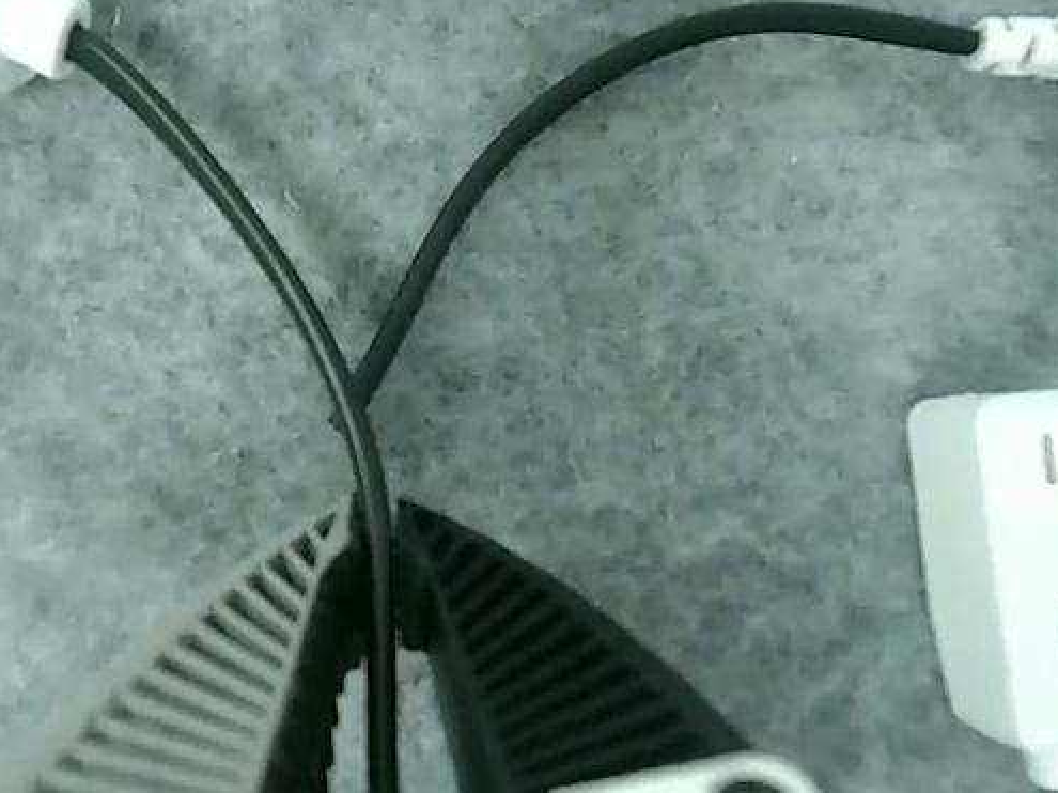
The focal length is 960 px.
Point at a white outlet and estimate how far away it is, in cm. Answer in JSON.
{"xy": [1050, 567], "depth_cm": 13.0}
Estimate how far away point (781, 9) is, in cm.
15.3
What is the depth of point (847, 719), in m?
0.14
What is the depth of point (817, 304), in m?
0.15
